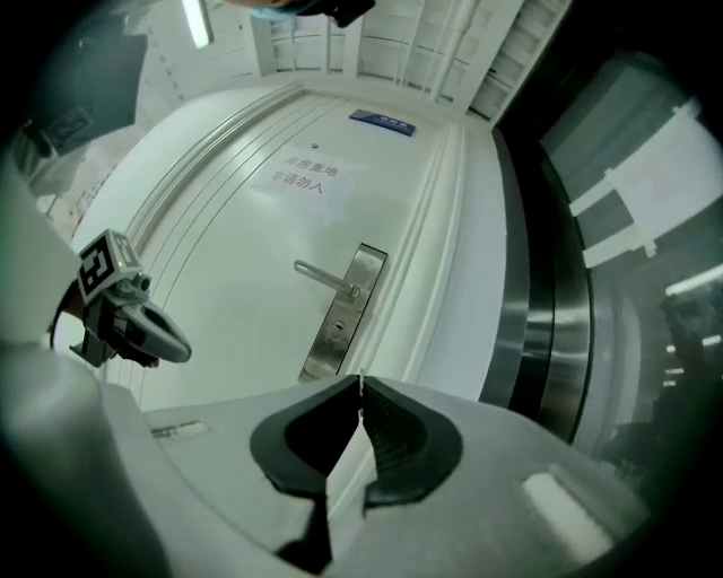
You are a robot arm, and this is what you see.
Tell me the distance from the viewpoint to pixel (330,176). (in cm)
44.2 cm

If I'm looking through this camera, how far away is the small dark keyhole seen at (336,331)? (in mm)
332 mm

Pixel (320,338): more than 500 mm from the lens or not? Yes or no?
no

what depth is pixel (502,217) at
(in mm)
441 mm

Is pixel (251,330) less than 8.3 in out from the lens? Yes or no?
no

